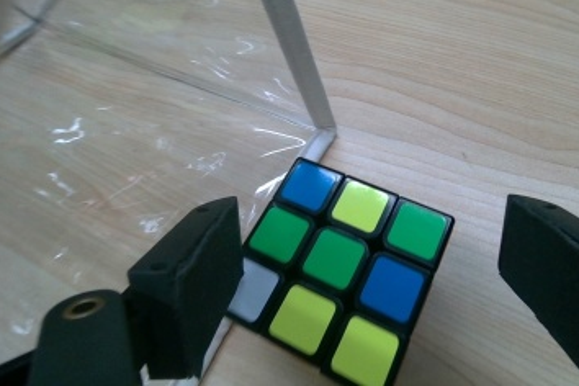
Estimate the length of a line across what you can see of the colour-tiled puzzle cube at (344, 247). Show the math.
Physical span ≈ 6.2 cm
Edges: (301, 356), (370, 183)
Span in pixels = √((370 − 301)² + (356 − 183)²) = 186 px
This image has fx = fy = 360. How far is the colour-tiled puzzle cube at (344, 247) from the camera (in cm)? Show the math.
Depth = focal length × physical span ÷ span in pixels = 360 × 6.2 ÷ 186 = 12.0 cm
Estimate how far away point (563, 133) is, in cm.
18.9
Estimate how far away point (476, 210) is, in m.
0.174
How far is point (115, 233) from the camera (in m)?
0.180
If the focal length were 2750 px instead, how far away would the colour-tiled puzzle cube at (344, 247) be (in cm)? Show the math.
Depth = focal length × physical span ÷ span in pixels = 2750 × 6.2 ÷ 186 = 91.7 cm
